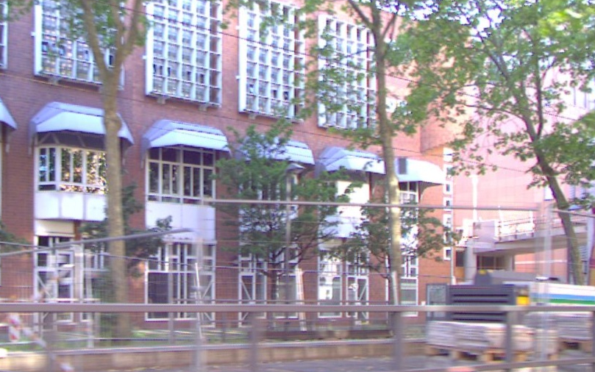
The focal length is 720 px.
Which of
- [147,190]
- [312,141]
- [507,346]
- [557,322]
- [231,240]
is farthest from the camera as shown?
[312,141]

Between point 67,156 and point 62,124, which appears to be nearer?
point 62,124

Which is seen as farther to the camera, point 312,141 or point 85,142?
point 312,141

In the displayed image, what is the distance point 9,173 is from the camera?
28.7 metres

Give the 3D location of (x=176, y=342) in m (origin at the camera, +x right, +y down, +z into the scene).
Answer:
(-2.46, 3.03, 14.35)

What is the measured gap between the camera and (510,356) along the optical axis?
8.26m

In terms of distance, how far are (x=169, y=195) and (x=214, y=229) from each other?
2.95m

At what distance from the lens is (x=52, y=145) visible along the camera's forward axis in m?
29.5

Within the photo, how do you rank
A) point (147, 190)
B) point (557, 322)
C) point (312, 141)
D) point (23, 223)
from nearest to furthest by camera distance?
point (557, 322) < point (23, 223) < point (147, 190) < point (312, 141)

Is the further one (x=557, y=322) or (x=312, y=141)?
(x=312, y=141)

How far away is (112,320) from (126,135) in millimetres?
16893

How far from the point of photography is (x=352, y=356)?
15.6 m

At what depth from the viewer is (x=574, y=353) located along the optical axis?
923 cm

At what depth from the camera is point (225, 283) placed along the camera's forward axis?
35900mm

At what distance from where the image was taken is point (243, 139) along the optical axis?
108 feet

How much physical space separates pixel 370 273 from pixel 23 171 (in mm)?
21683

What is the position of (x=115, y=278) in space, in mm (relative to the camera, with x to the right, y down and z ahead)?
(-4209, 2007, 16238)

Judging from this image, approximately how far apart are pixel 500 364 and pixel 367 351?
1082 centimetres

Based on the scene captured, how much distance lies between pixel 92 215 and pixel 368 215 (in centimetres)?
1786

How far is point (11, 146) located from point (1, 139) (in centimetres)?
52

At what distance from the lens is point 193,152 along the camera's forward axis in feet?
121

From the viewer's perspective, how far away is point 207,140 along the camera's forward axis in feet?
110

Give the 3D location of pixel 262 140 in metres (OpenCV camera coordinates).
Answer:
(-1.72, -2.00, 33.69)
